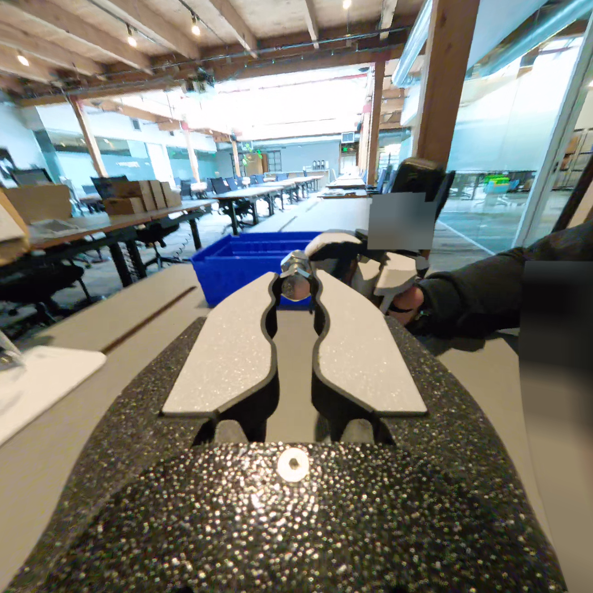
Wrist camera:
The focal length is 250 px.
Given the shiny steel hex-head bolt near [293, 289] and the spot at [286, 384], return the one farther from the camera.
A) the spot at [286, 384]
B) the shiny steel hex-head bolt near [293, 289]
A) the spot at [286, 384]
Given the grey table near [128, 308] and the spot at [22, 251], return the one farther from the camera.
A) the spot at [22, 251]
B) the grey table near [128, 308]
B) the grey table near [128, 308]
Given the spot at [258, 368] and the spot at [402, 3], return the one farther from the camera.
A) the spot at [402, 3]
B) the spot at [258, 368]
A) the spot at [402, 3]
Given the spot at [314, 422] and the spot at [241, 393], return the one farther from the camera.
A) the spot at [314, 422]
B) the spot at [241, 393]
A) the spot at [314, 422]
